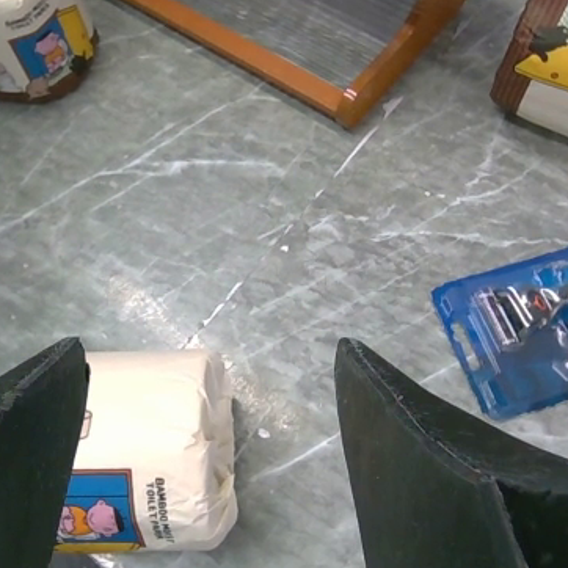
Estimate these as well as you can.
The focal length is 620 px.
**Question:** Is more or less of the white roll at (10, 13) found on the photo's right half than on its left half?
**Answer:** less

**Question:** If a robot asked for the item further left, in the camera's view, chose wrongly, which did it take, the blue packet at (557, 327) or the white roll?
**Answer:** the blue packet

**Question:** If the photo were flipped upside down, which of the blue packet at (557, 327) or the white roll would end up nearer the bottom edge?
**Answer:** the white roll

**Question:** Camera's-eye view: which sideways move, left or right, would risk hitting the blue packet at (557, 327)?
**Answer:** right

